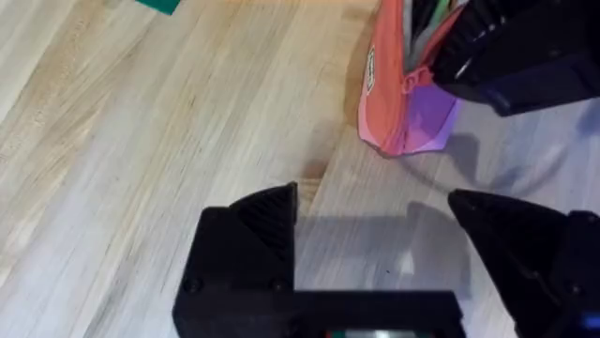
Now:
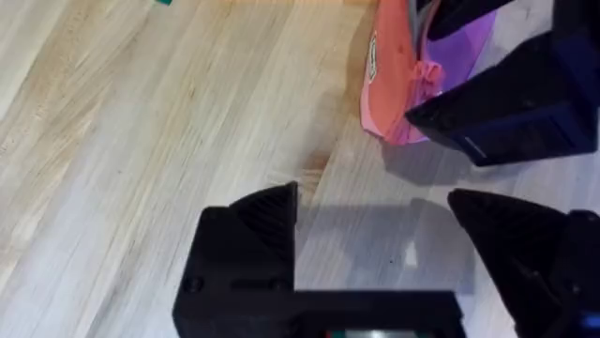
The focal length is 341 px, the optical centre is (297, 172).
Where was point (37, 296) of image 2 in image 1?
[31, 303]
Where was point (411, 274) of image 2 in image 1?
[408, 282]
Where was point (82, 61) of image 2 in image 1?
[83, 68]
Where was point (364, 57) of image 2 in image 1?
[362, 69]
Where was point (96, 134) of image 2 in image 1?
[95, 141]
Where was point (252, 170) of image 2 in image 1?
[251, 178]
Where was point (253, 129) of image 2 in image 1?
[252, 137]
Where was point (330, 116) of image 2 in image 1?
[328, 126]
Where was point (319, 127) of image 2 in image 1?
[317, 136]
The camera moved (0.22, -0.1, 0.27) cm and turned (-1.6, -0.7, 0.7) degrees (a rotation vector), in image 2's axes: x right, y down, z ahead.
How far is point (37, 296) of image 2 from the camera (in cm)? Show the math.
Same point in image 1: (31, 303)
Lens distortion: small
Corrected for the turn = (31, 303) rotated by (1.6, 0.7, -0.7) degrees = (42, 294)
Parallax in x = 42 − 37 = 5 px, too small to triangulate
Depth by eye ≈ 30.6 cm
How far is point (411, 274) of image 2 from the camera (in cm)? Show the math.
Same point in image 1: (408, 282)
Lens distortion: small
Corrected for the turn = (408, 282) rotated by (1.6, 0.7, -0.7) degrees = (413, 271)
Parallax in y = 271 − 274 = -3 px, too small to triangulate
Depth by eye ≈ 28.5 cm
